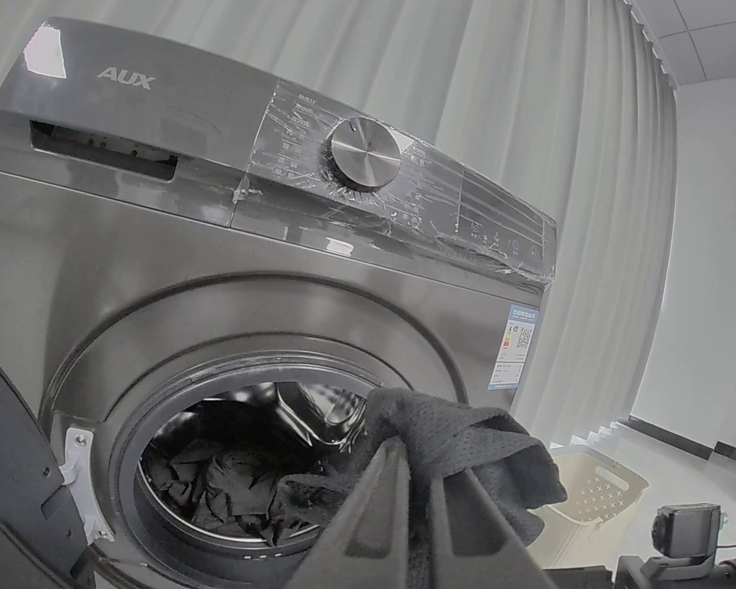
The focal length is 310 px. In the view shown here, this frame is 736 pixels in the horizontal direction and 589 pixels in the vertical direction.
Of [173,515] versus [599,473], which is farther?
[599,473]

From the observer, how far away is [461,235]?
289 millimetres

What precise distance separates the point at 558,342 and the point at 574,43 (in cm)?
132.7

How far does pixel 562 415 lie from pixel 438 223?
1472 millimetres

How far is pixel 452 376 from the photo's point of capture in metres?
0.335

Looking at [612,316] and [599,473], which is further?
[612,316]

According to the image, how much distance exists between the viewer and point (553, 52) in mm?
837

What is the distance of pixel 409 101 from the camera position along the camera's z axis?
0.731 metres

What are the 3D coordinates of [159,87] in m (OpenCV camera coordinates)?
(-0.152, -0.141, 0.168)

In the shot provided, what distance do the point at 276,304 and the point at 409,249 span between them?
0.125 meters

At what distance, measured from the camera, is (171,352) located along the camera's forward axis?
222mm

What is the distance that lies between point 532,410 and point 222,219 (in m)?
1.326

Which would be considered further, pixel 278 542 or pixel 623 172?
pixel 623 172

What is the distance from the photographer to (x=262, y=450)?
49.4 cm

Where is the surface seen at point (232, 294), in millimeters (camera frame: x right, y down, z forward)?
(-105, 1, 230)

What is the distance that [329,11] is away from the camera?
593mm

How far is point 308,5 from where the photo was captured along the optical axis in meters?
0.556

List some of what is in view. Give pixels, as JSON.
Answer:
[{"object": "dark cloth", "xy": [470, 447]}]
